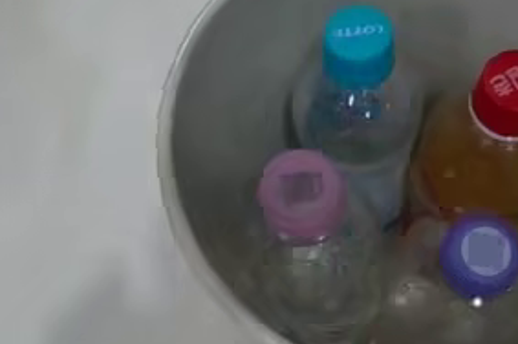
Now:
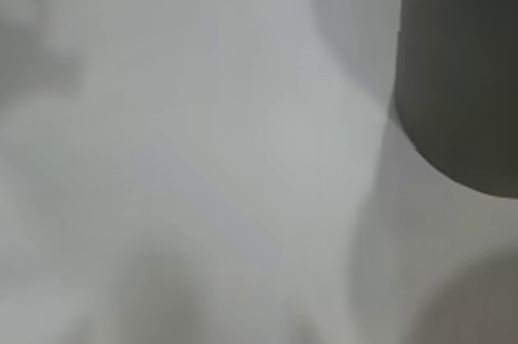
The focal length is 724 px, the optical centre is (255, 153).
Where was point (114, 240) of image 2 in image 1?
out of view
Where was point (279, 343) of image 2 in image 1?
out of view
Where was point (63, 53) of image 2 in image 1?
out of view
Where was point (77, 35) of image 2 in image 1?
out of view
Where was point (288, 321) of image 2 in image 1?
out of view
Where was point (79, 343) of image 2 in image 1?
out of view
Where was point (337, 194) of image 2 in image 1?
out of view
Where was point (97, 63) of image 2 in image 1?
out of view
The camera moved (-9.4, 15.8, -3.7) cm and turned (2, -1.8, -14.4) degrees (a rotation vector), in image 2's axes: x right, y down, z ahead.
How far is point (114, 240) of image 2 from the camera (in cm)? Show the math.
In image 1: out of view, so can't triangulate
Estimated depth ≈ 46.3 cm
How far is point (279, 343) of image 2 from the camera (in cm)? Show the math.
In image 1: out of view, so can't triangulate
Estimated depth ≈ 43.0 cm
